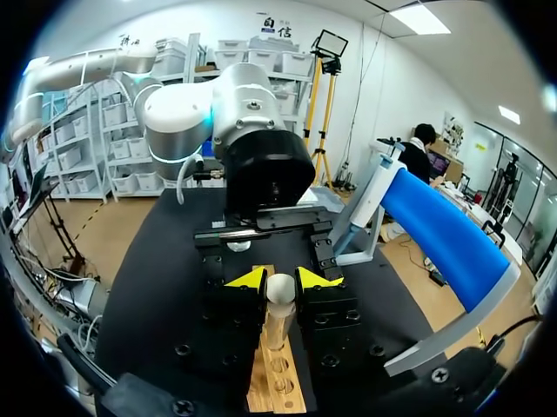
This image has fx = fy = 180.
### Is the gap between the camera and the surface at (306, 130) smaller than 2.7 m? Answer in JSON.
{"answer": true}

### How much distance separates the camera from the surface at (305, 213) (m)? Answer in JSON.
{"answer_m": 0.18}

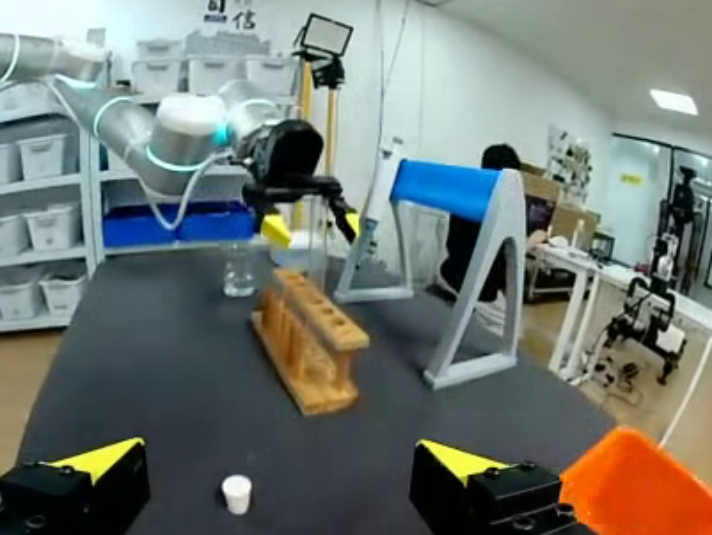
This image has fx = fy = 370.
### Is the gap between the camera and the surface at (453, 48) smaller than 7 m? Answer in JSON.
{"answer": true}

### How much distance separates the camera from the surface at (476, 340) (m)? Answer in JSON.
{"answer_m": 0.59}

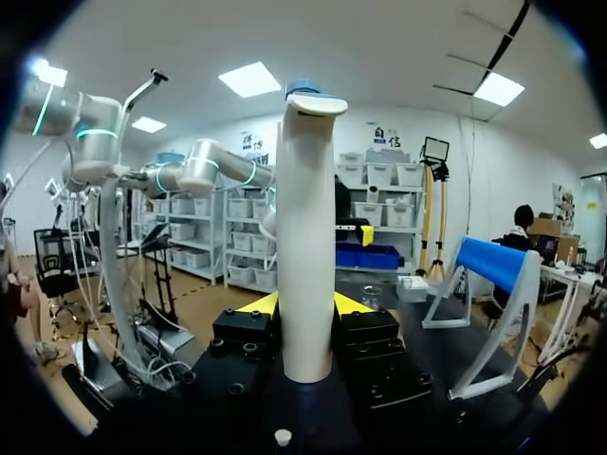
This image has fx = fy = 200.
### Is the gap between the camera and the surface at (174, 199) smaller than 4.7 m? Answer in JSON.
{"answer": true}

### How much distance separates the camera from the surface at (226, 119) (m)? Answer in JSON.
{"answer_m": 2.98}

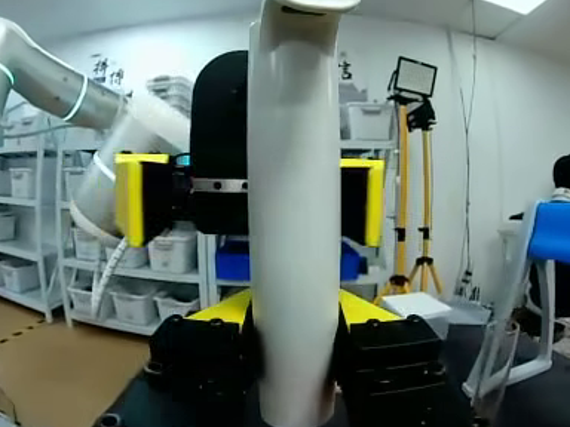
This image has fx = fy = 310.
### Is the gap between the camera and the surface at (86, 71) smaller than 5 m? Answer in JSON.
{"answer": true}

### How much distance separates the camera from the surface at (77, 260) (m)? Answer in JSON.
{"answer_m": 1.90}

